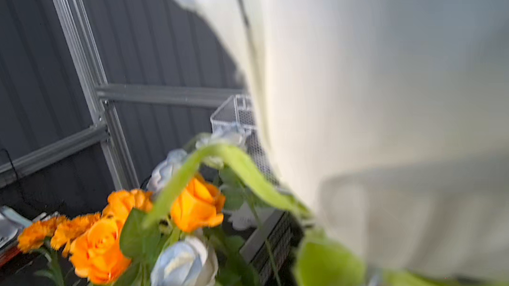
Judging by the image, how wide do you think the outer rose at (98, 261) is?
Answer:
5.0cm
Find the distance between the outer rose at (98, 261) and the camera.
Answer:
The camera is 32.3cm from the outer rose at (98, 261).
